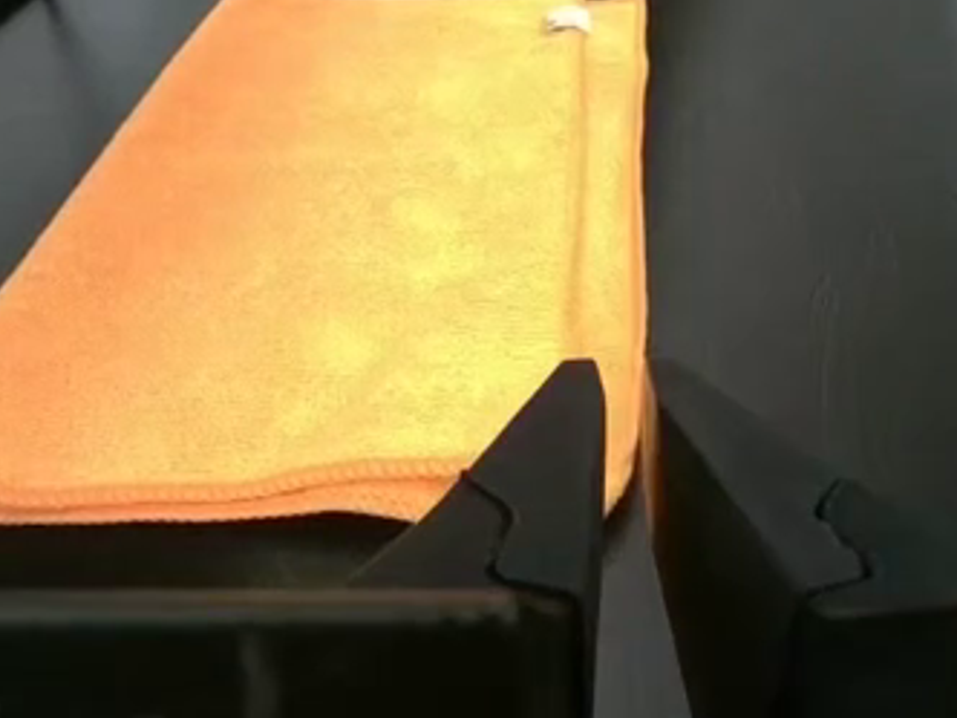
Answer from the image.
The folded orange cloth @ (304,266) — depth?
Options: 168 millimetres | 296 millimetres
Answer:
296 millimetres
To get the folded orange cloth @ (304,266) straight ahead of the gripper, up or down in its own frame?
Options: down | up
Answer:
down
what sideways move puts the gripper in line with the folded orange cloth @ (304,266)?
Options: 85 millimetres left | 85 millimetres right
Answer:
85 millimetres left
